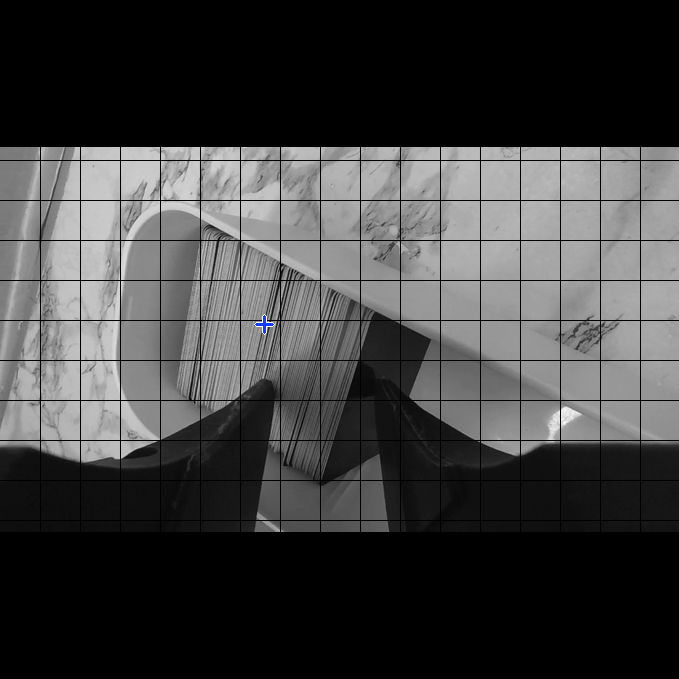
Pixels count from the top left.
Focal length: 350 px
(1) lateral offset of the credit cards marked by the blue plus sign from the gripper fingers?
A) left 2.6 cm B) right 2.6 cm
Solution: A
